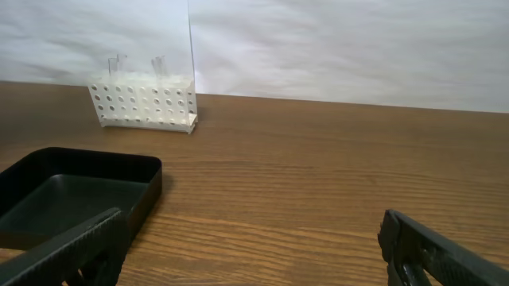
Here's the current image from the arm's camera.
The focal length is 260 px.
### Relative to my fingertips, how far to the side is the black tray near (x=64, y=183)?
left: 265 millimetres

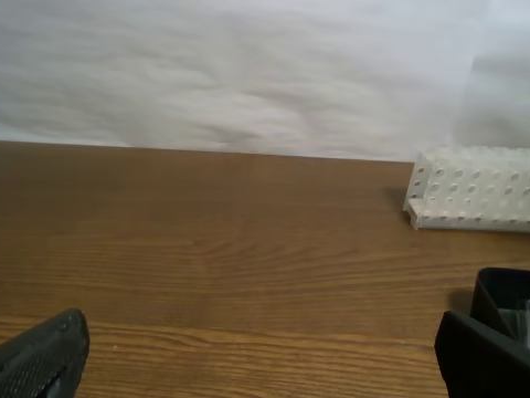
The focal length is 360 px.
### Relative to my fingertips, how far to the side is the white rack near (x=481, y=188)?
right: 251 millimetres

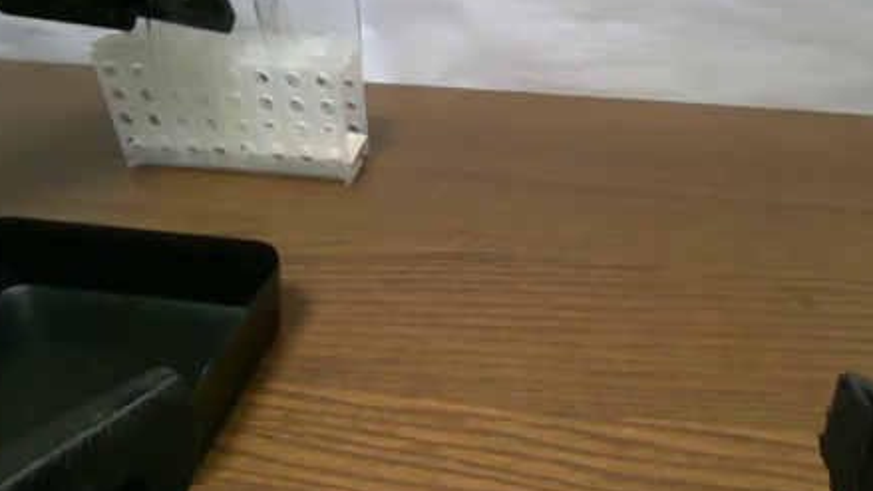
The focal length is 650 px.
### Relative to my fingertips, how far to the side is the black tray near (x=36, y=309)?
left: 265 millimetres

